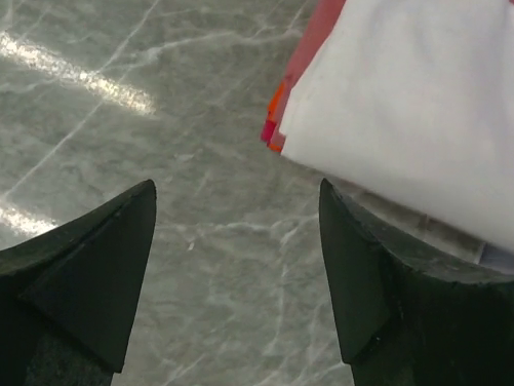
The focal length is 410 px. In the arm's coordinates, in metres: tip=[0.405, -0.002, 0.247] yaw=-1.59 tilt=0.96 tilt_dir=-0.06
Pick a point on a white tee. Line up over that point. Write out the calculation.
White tee: at (437, 92)
Where the gripper would land: (233, 182)
Error right in the image ≈ 0.140 m
Error up in the image ≈ 0.063 m
Image right, in the arm's axes = (cos(yaw), sin(yaw)) = (cos(-1.59), sin(-1.59)) = (-0.019, -1.000)
Image up, in the arm's axes = (-sin(yaw), cos(yaw)) = (1.000, -0.019)
Move = error right * image right + error up * image up = 0.140 * (-0.019, -1.000) + 0.063 * (1.000, -0.019) = (0.060, -0.141) m
Target = tip + move = (0.405, -0.002) + (0.060, -0.141) = (0.465, -0.143) m
Distance to move = sqrt(0.060^2 + (-0.141)^2) = 0.153 m
Lined up before the move (within 0.02 m)? 0.153 >= 0.02, so no
